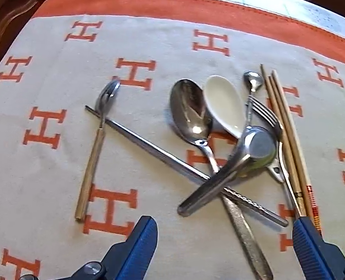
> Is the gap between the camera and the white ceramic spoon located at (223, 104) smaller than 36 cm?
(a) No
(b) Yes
(b)
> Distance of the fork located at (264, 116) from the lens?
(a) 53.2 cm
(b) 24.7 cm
(b)
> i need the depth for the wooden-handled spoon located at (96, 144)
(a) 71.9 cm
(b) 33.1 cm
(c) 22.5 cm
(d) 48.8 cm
(c)
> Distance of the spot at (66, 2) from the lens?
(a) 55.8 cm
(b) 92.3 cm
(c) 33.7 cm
(c)
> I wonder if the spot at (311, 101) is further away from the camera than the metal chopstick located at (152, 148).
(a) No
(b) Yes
(b)
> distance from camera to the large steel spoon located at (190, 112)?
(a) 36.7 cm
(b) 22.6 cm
(b)
